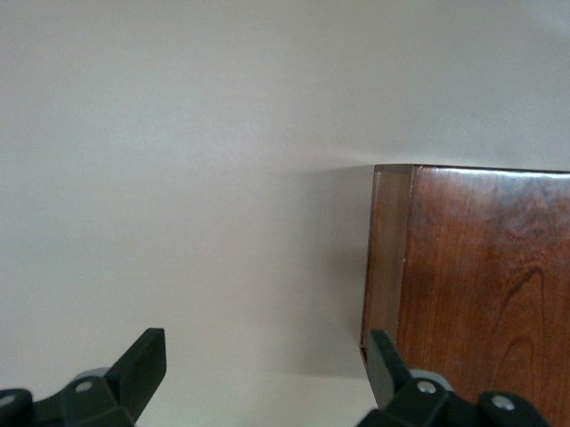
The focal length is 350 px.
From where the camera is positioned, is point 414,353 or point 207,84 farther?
point 207,84

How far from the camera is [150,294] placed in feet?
2.15

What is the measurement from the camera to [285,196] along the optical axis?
618 mm

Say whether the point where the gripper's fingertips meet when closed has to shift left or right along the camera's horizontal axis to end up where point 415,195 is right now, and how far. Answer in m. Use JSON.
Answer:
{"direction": "right", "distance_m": 0.158}

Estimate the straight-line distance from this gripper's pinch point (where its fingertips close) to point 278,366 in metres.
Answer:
0.55

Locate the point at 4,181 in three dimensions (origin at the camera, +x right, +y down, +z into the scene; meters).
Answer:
(-0.524, -0.066, 0.634)

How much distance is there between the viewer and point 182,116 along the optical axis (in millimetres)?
605

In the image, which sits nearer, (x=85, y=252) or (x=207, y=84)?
(x=207, y=84)

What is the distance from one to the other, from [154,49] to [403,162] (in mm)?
473

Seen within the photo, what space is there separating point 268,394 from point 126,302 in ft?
1.08

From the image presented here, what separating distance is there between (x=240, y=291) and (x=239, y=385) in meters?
0.19

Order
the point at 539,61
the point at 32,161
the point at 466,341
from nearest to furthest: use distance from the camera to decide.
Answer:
the point at 466,341, the point at 539,61, the point at 32,161

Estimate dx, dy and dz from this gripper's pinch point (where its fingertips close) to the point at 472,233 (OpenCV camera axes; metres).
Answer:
(0.226, -0.043, 0.237)

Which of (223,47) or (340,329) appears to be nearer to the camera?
(223,47)

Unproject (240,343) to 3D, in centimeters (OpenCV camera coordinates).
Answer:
(-9.0, 24.3, 66.1)

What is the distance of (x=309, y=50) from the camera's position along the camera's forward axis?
581mm

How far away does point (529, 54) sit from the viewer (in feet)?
1.87

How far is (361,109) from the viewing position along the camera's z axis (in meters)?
0.59

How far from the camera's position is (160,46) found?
0.59 meters

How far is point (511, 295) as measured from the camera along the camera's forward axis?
41.1cm

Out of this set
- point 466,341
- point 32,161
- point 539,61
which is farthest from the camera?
point 32,161

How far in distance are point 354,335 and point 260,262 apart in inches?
8.89

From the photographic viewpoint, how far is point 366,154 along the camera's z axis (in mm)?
602

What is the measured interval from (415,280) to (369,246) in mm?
208

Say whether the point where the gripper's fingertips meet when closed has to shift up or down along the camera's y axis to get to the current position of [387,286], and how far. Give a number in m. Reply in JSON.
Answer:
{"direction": "down", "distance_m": 0.035}

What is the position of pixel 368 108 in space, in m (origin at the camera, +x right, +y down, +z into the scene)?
(0.138, -0.188, 0.591)

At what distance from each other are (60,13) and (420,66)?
0.62 m
